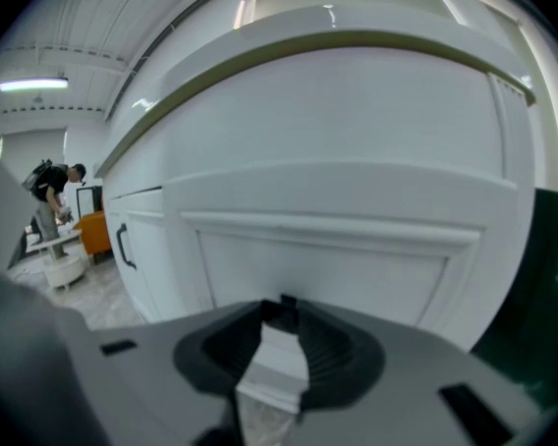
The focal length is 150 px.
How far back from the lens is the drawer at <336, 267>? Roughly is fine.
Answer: 9 centimetres.
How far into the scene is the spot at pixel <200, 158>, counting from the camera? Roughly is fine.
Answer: 12 centimetres.
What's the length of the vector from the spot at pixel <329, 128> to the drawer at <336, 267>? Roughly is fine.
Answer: 9 centimetres.
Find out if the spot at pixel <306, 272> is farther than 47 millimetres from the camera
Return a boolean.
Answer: True
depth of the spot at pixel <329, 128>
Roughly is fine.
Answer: 8 centimetres.
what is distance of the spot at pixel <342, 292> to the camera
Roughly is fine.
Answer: 10 centimetres.
